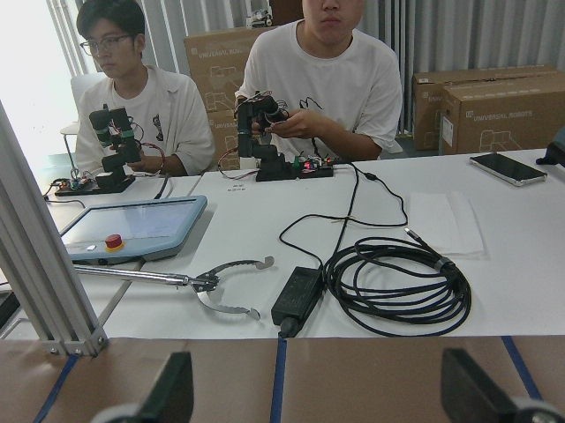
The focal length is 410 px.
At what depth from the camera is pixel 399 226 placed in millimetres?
781

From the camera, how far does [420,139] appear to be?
9.867 feet

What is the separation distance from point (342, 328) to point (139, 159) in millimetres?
775

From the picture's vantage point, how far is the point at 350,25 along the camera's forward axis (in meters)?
1.10

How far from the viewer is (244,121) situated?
1.05m

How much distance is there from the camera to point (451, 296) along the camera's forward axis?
60.3 centimetres

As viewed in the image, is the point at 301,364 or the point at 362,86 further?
the point at 362,86

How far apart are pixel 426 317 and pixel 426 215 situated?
0.29 m

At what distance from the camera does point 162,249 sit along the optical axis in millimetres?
755

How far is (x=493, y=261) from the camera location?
0.66 m

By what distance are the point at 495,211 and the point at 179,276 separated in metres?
0.60

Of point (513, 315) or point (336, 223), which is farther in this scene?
point (336, 223)

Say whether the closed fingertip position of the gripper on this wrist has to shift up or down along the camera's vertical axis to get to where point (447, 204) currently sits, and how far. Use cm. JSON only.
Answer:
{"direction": "up", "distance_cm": 7.3}

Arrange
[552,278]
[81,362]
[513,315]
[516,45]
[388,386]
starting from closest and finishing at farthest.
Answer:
[388,386] < [81,362] < [513,315] < [552,278] < [516,45]

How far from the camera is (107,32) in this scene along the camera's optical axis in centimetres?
120.2

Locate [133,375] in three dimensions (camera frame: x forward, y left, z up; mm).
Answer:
(445, 163, -179)

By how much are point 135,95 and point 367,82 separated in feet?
2.47

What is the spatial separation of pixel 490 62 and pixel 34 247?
3348 mm

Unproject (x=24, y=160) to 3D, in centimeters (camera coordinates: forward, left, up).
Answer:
(37.6, 23.9, 4.7)

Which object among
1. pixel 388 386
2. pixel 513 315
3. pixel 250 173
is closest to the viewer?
pixel 388 386

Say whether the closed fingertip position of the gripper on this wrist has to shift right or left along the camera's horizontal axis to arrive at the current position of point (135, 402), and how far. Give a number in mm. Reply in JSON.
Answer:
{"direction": "left", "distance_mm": 162}

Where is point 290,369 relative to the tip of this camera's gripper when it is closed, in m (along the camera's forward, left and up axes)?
(0.269, 0.006, -0.108)

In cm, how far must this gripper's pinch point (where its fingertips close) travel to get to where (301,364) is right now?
29.2

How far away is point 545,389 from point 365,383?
16.2 centimetres

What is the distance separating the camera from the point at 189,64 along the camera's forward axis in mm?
2684

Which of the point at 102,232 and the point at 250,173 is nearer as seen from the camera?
the point at 102,232

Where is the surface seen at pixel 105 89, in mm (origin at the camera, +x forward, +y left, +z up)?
(1373, 599, 410)
